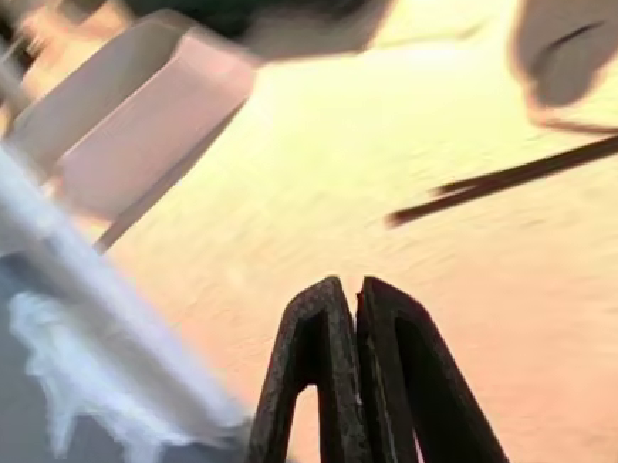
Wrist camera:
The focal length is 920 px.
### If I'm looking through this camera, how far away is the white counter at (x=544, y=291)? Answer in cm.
Depth: 43.5 cm.

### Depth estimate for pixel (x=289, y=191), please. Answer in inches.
Roughly 22.0 in from the viewpoint.

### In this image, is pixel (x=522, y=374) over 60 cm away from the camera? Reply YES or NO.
NO

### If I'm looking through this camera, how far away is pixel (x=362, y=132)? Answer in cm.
About 56.8 cm from the camera.

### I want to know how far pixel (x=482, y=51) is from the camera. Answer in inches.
Around 22.5 in.

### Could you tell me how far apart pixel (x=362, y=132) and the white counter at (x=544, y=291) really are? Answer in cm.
Looks like 17.8 cm.

